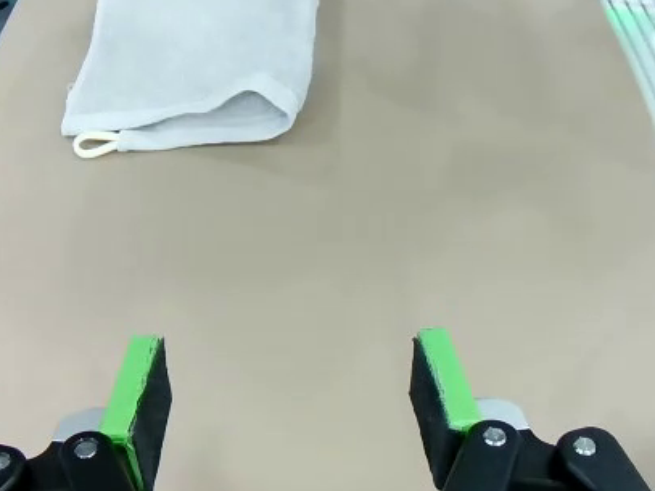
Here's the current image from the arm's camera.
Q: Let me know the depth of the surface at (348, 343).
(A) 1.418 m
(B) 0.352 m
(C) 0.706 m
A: (B) 0.352 m
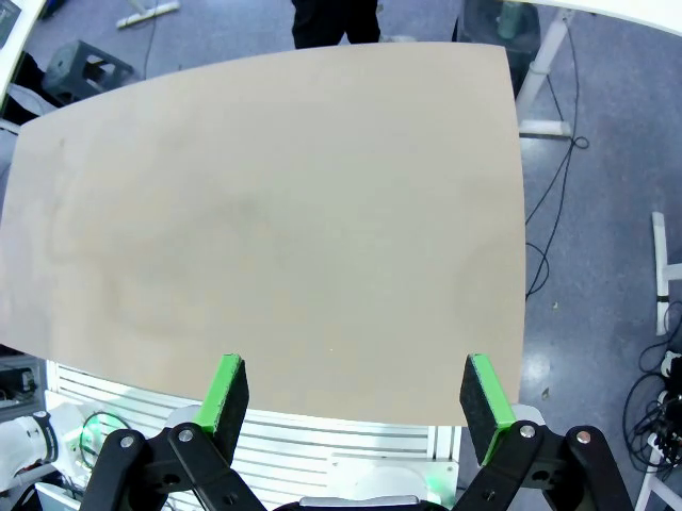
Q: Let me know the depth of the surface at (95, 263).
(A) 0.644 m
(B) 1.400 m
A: (A) 0.644 m
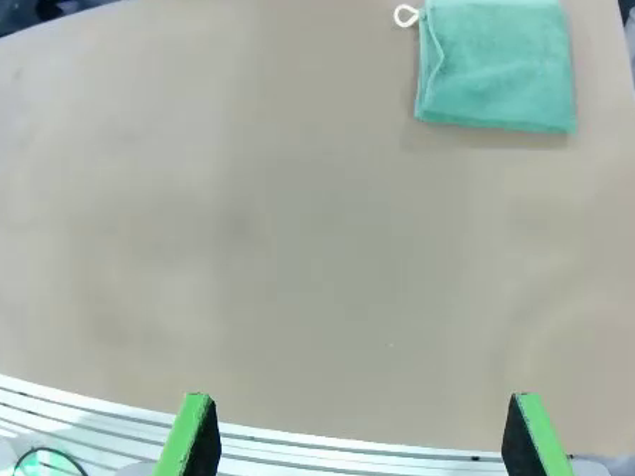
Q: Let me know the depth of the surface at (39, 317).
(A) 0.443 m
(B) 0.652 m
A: (B) 0.652 m
